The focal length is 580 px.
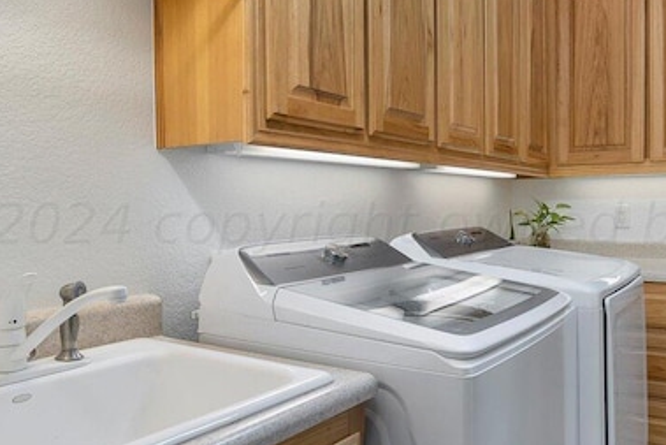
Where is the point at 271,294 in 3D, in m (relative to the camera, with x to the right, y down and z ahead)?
(-0.13, 0.16, 1.32)

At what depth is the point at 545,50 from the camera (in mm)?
2910

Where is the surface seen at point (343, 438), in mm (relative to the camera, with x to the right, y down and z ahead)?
(22, 385, 1024)

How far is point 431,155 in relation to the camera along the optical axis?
1.96 m

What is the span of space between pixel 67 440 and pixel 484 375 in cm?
78

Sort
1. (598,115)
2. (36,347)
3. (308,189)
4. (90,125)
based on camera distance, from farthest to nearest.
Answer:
(598,115) > (308,189) > (90,125) > (36,347)

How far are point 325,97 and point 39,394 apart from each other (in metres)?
0.92

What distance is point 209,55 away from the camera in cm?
139

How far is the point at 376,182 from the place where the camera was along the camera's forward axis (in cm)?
223

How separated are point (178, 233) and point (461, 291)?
763 mm

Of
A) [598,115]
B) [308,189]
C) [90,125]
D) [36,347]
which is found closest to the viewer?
[36,347]

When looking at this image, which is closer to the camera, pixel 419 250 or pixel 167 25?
pixel 167 25

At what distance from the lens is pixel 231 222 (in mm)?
1688

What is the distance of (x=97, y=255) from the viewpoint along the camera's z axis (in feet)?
4.55

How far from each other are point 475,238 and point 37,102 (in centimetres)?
162

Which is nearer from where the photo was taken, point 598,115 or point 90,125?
point 90,125

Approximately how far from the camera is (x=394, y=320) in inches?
46.0

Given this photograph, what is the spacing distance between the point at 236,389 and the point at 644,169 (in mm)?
2452

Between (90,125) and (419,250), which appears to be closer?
(90,125)

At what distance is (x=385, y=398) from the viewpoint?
1109 millimetres

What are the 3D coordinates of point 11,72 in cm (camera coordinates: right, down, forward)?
(-65, -30, 125)

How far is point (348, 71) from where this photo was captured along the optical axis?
158 cm

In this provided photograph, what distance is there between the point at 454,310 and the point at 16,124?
1010 mm
